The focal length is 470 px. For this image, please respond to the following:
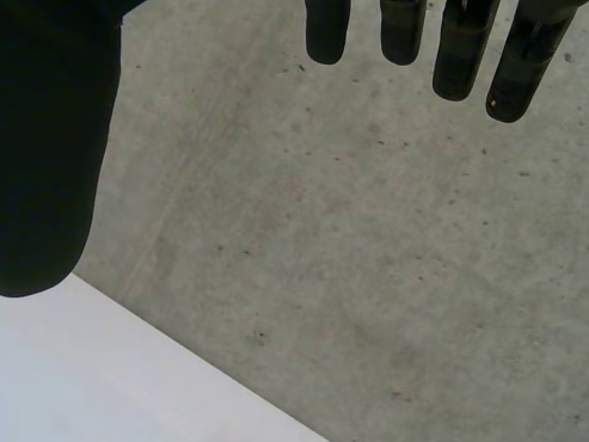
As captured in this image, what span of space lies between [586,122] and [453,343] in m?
0.323

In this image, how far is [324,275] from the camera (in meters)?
0.644

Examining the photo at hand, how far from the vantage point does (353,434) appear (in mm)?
647

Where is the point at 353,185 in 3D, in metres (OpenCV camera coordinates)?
(0.079, -0.047, 0.631)

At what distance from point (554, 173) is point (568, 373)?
25.5 cm

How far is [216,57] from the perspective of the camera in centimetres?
66.1

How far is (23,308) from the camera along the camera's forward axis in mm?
572

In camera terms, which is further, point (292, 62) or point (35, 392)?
point (292, 62)

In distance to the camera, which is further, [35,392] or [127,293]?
[127,293]

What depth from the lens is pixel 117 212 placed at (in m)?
0.700

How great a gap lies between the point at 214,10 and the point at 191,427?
0.541m

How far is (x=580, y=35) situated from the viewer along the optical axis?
0.562m

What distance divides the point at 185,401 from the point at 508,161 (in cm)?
49.8

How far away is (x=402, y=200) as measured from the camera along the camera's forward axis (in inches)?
24.37

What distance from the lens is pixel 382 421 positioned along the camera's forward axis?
0.638 meters

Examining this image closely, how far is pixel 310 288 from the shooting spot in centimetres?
64.9

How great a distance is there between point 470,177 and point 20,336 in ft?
1.851

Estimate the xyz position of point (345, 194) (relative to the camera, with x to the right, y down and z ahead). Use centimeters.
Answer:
(6.9, -3.6, 63.4)

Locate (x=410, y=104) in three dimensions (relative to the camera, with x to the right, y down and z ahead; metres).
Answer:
(0.151, -0.152, 0.612)

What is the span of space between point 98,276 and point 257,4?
0.455m
